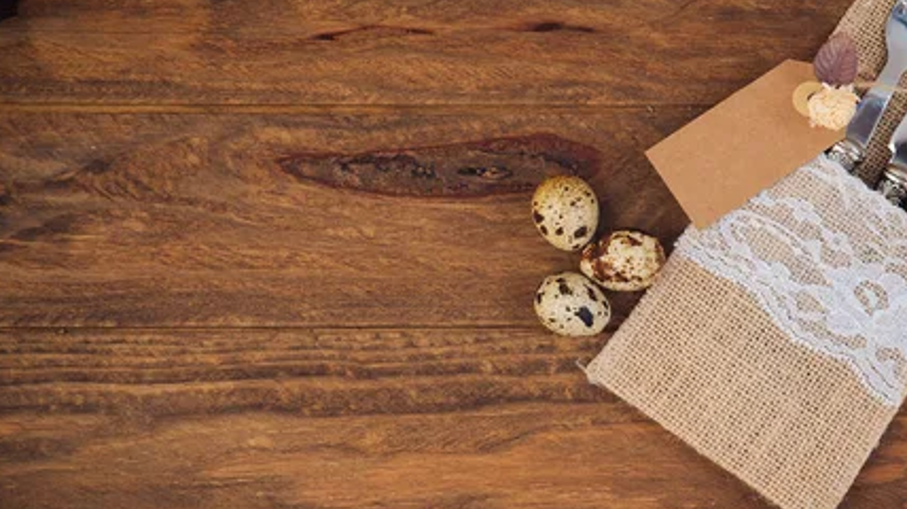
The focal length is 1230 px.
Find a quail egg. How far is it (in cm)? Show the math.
Position in the image: (624, 259)
Endpoints: (581, 264), (662, 257)
Size in the image = √((662 - 581)² + (264 - 257)²) = 81 px
Real size ≈ 3.2 cm
Depth = focal length × real size / size in the image = 1230 × 3.2 / 81 = 48.6 cm
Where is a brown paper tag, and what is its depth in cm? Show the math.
Position in the image: (740, 145)
Endpoints: (672, 194), (812, 79)
Size in the image = √((812 - 672)² + (194 - 79)²) = 181 px
Real size ≈ 7.4 cm
Depth = focal length × real size / size in the image = 1230 × 7.4 / 181 = 50.3 cm
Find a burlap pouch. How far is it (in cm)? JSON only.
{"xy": [804, 310], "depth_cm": 49.0}
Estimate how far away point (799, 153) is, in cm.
49.5
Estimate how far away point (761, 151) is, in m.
0.497
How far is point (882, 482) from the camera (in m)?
0.503
